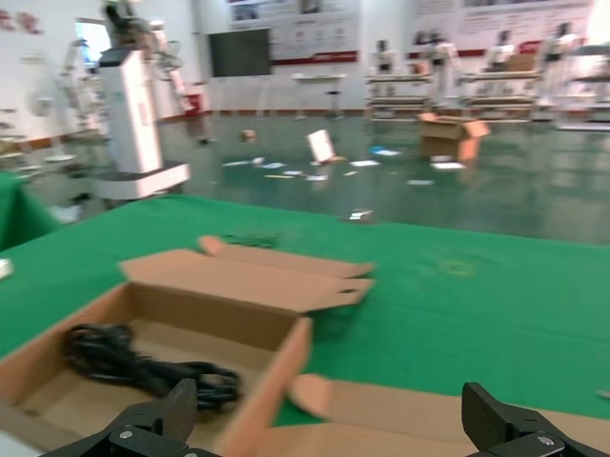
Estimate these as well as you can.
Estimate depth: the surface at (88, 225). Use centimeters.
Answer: 78.5cm
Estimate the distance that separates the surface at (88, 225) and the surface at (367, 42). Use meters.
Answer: 6.042m
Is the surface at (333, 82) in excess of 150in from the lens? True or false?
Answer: True
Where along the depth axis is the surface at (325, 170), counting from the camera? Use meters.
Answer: 4.017m
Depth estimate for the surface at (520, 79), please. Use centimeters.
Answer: 507.4cm
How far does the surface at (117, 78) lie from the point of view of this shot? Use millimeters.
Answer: 2804mm
